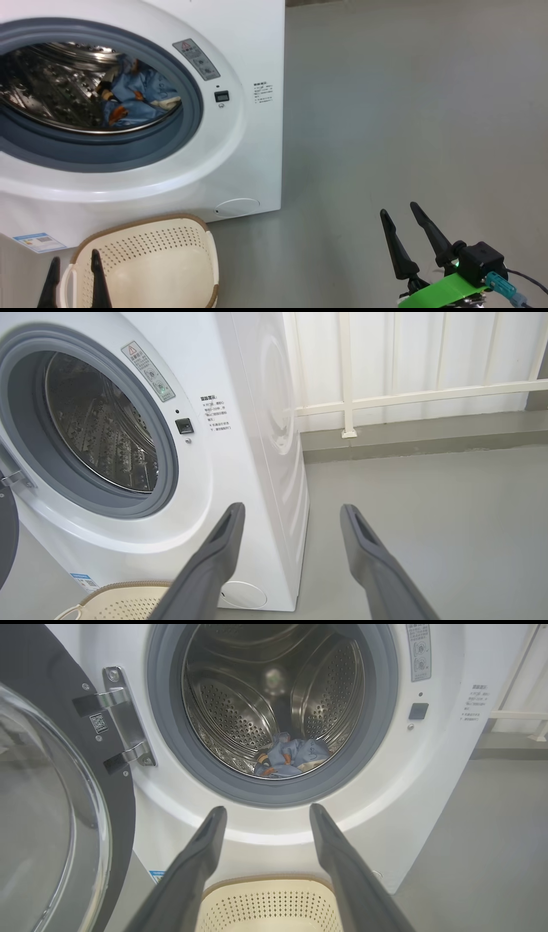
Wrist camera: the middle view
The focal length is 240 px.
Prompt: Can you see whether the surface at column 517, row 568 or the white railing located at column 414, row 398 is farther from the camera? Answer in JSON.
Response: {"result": "white railing located at column 414, row 398"}

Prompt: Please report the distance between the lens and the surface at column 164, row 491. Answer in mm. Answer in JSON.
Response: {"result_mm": 429}

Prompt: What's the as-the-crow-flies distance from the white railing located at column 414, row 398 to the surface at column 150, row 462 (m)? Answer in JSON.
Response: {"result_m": 1.02}

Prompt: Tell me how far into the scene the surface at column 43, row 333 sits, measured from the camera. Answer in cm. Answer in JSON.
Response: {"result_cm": 32}

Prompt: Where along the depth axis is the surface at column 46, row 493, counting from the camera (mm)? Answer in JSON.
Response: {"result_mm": 501}

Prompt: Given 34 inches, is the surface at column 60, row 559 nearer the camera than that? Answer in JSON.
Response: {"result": true}

